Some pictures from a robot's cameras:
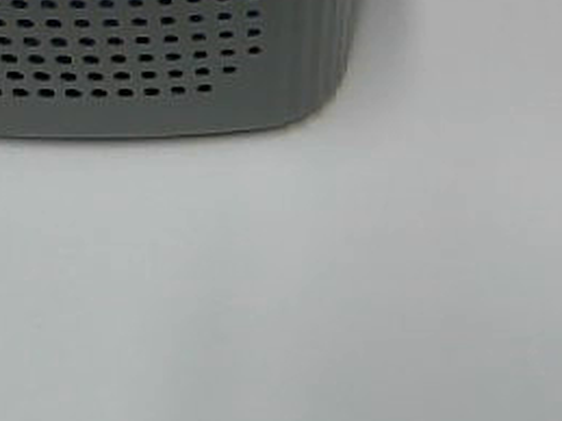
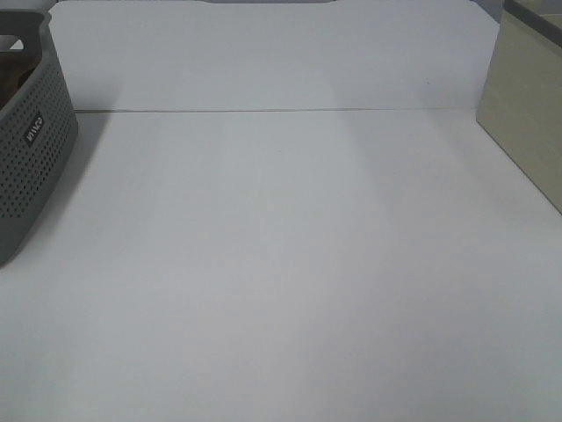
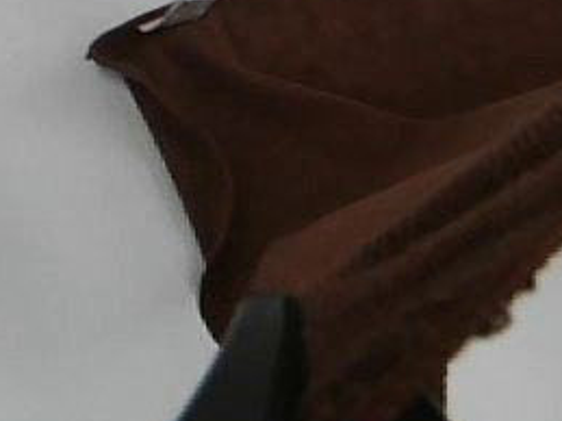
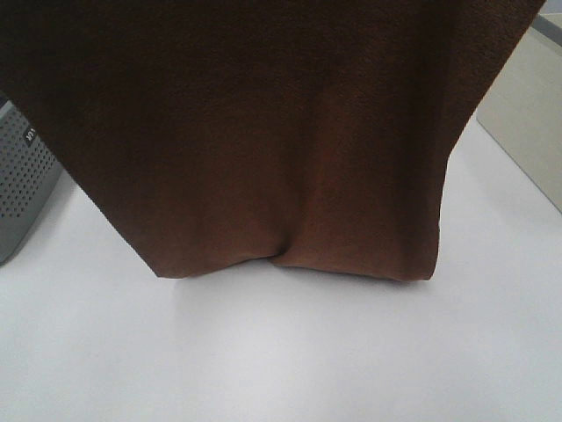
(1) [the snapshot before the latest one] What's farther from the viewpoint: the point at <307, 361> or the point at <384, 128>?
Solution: The point at <384, 128>, it's more distant.
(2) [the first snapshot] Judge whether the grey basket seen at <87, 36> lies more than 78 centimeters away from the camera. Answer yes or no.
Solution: no
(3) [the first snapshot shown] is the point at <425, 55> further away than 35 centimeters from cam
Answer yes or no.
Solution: yes
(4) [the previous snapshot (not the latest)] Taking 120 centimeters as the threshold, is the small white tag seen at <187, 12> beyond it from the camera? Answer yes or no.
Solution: no
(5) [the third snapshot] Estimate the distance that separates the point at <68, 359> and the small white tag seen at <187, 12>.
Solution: The distance is about 18 centimeters.
